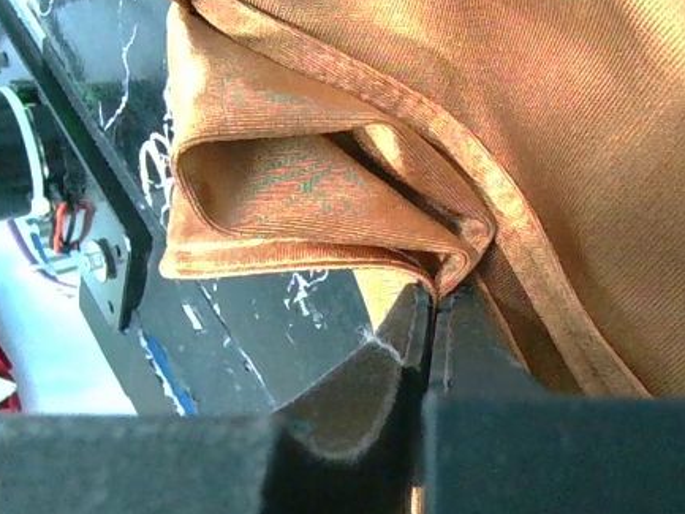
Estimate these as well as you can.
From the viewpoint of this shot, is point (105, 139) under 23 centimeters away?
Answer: Nope
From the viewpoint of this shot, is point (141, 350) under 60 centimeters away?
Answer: Yep
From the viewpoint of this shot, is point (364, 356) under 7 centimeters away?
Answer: Nope
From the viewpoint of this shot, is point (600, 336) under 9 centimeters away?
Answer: Nope
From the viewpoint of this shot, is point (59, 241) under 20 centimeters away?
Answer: Nope
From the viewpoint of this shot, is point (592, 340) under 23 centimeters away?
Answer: Yep
